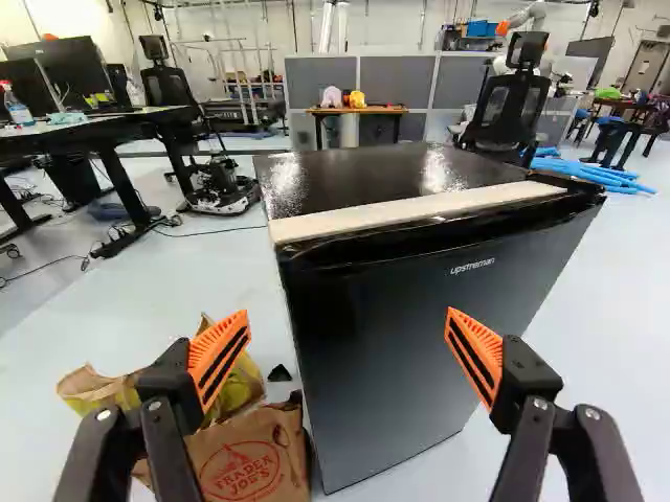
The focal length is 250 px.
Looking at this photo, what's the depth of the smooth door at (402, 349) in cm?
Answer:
About 35.9 cm
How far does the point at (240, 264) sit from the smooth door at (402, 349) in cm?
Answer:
About 134.7 cm
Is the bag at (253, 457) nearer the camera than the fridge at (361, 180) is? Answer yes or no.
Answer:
No
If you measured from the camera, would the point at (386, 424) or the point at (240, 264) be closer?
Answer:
The point at (386, 424)
